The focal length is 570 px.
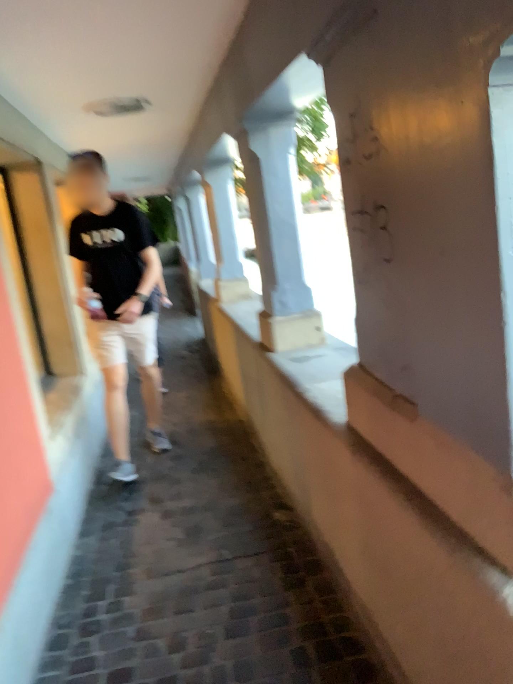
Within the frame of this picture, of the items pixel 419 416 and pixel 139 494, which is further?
pixel 139 494

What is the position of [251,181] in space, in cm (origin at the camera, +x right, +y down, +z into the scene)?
(-2, -73, 273)

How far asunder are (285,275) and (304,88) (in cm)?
91

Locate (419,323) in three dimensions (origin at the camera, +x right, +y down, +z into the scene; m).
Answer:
(0.35, -0.02, 1.23)

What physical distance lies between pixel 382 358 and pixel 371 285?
0.19 metres

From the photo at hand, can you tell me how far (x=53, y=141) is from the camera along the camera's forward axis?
365 cm

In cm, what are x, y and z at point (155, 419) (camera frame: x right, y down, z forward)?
(-67, 57, 384)

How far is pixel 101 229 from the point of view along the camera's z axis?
3.25m

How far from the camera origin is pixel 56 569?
232cm

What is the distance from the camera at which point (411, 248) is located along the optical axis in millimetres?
1199

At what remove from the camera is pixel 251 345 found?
328cm

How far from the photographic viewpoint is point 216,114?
3.05 metres

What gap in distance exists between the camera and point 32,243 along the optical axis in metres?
3.63

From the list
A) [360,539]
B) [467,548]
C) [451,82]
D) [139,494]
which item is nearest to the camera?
[451,82]

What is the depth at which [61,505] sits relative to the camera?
2545mm

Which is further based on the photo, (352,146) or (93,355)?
(93,355)

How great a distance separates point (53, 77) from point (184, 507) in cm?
212

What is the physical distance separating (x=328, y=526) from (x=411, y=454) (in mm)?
784

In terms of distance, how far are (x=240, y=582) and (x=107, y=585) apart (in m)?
0.54

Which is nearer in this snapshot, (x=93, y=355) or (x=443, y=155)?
(x=443, y=155)

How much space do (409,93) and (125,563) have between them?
212 cm

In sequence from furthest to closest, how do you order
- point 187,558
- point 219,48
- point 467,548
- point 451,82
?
point 219,48 > point 187,558 > point 467,548 > point 451,82

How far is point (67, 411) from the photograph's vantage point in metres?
3.17
